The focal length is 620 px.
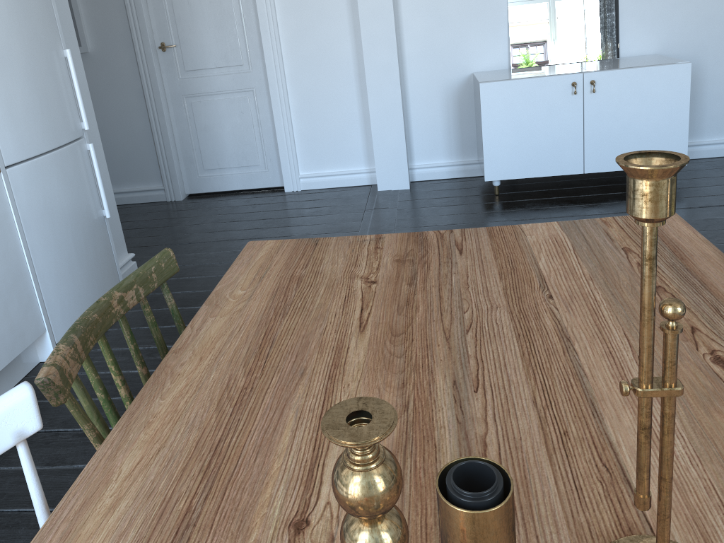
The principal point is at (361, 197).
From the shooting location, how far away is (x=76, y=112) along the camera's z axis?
9.26 feet

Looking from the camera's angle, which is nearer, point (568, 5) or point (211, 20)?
point (568, 5)

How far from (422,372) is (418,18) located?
3.56m

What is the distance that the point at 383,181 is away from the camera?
4.33 metres

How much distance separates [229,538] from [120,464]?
0.21 m

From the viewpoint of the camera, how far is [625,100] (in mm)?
3665

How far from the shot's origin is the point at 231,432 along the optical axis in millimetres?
847

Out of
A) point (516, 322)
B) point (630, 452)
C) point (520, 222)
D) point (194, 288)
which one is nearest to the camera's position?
point (630, 452)

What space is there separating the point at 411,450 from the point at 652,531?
0.28 meters

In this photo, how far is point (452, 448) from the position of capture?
2.54 ft

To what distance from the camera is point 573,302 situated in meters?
1.09

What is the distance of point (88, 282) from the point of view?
278 cm

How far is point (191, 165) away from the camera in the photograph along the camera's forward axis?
470 cm

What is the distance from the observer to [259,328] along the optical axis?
112cm

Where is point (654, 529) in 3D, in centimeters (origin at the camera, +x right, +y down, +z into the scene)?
(30, 34, 63)

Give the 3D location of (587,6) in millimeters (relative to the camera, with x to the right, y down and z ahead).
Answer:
(1462, -1233, 4030)

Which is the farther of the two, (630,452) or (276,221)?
(276,221)

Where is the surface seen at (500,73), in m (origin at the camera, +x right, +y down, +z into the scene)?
(1.63, -1.46, 7.34)

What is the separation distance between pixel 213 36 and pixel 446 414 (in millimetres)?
4002

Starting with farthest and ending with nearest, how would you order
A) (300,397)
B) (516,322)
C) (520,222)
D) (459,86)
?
(459,86) → (520,222) → (516,322) → (300,397)

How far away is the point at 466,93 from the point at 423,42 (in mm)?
461

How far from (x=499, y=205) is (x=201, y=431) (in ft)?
10.3

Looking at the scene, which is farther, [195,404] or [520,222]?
[520,222]
